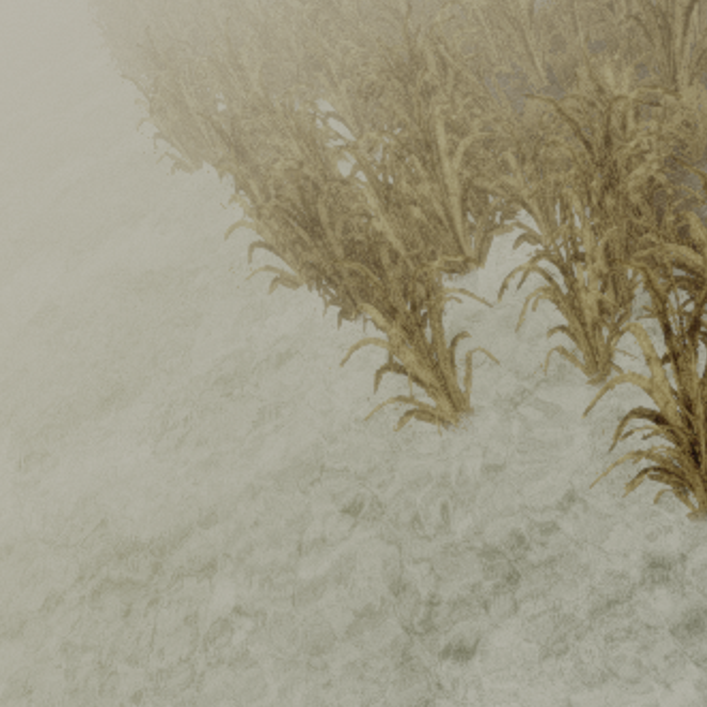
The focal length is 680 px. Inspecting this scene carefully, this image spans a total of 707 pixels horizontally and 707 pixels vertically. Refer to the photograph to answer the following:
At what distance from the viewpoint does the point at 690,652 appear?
361 centimetres

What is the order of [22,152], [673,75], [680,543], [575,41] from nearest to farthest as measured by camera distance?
[680,543] < [673,75] < [575,41] < [22,152]

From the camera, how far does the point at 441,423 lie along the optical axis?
5360mm

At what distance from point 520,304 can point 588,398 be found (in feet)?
4.75

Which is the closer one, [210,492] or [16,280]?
[210,492]

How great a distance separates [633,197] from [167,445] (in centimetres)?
505

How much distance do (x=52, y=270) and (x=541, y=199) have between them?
32.1ft

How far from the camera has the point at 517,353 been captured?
6.01 meters

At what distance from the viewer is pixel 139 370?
8.81 m

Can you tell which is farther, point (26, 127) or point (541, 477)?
point (26, 127)

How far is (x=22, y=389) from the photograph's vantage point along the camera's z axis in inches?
391

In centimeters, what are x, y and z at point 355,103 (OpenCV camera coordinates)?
(3, -289, 881)

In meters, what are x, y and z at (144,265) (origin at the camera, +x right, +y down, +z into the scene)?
(-3.28, -1.27, 11.14)

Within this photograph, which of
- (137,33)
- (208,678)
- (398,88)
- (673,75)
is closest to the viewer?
(208,678)

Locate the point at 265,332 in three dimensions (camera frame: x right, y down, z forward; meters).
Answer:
(-1.02, -0.18, 8.12)

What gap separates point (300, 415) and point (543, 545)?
9.67ft

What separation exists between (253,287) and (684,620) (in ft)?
21.7

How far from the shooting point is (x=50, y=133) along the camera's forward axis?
20.9 metres

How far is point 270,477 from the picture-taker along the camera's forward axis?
6250 millimetres

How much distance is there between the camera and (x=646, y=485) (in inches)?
178

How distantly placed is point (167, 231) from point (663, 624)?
32.6 feet

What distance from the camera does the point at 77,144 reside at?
18581mm

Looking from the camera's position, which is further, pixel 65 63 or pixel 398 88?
pixel 65 63
